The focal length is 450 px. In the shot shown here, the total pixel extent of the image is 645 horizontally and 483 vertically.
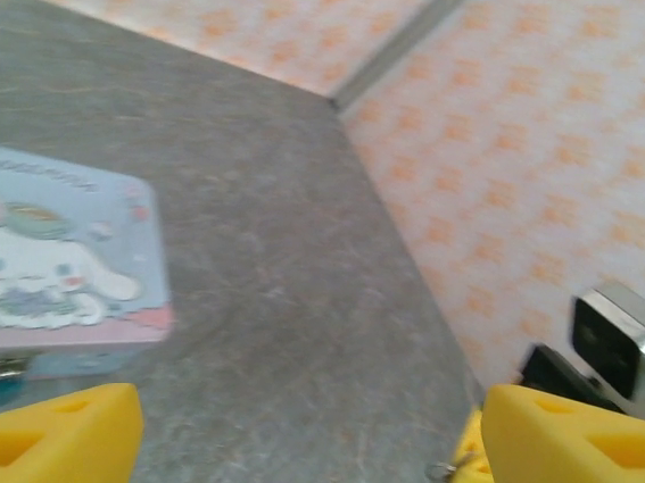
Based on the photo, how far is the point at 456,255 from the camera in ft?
2.656

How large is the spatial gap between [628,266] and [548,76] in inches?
12.21

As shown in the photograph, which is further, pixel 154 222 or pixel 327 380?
pixel 327 380

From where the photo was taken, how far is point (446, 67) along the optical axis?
31.77 inches

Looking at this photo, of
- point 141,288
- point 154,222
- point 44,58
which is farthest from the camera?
point 44,58

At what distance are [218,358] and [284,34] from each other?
0.543 meters

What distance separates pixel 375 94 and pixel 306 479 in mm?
722

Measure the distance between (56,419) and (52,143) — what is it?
0.386 meters

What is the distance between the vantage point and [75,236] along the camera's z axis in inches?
10.76

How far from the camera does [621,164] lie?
652mm

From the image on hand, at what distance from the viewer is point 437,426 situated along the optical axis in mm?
572

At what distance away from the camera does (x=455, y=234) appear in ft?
2.658

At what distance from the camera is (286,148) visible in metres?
0.661

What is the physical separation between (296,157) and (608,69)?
470mm

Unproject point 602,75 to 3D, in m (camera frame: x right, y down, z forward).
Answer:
(0.409, -0.243, 0.662)

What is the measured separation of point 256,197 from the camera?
0.552 meters

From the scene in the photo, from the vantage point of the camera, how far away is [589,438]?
0.233ft

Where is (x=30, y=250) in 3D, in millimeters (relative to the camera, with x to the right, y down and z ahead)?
(-168, 5, 249)

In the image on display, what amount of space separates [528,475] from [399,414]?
48.8cm

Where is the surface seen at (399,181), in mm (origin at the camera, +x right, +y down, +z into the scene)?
(149, -117, 874)

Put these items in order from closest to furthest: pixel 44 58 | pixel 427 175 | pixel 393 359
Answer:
pixel 44 58 → pixel 393 359 → pixel 427 175

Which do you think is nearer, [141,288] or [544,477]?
[544,477]

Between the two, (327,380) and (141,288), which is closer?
(141,288)
